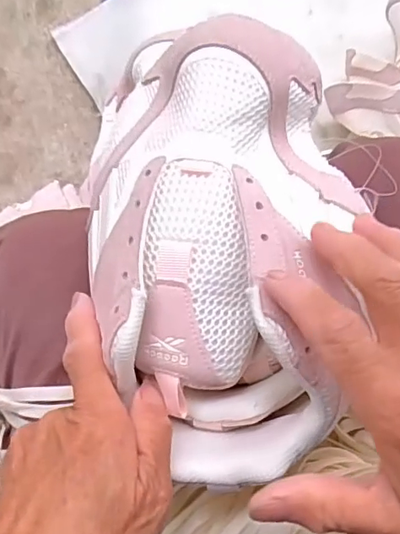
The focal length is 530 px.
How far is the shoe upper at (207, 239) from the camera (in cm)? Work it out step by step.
Endpoints: (241, 15), (216, 486)
Actual span ≈ 23.4 cm
Apparent span = sqrt((241 - 216)^2 + (486 - 15)^2) = 472 px
Distance from the camera = focal length * actual span / apparent span = 530 * 23.4 / 472 = 26.3 cm
